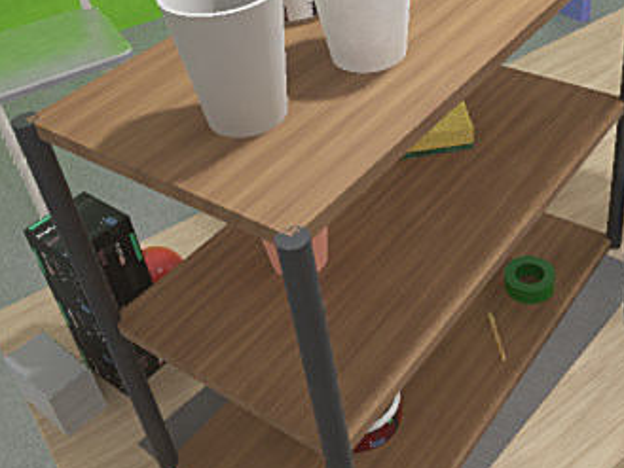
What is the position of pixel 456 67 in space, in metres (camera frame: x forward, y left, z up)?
(0.532, -0.095, 0.110)

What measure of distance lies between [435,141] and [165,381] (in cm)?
37.8

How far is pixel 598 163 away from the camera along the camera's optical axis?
3.454 ft

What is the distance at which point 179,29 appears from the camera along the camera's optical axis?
45.4 centimetres

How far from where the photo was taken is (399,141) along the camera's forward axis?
47.7 centimetres

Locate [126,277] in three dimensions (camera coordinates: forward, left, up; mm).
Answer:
(819, 176, -40)

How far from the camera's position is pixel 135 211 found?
8.675 ft

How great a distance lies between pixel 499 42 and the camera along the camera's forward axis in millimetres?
549

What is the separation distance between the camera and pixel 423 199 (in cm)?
73.1

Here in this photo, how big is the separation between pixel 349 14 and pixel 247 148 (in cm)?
10.8

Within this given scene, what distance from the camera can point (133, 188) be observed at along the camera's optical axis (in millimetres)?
2737

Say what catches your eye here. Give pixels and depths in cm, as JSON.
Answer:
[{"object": "block", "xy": [55, 383], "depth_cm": 83.0}, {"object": "cup", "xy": [232, 42], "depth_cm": 45.2}]

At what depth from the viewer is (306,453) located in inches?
30.80
